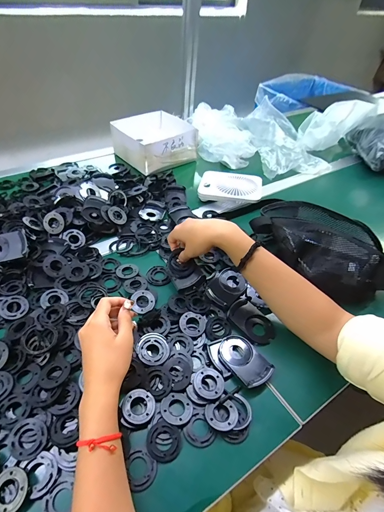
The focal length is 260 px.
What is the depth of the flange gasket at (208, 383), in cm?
38.1
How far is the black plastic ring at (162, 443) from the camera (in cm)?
33.6
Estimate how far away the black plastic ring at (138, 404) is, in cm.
35.8
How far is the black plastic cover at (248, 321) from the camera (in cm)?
45.5
